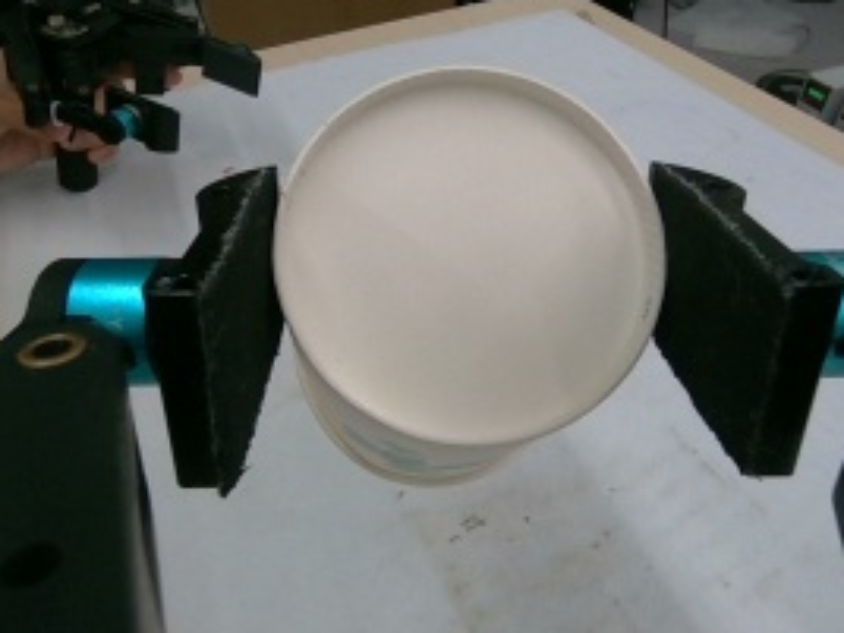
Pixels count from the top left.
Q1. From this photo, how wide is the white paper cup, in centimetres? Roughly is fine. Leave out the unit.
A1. 5

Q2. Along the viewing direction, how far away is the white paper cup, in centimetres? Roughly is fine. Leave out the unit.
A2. 10

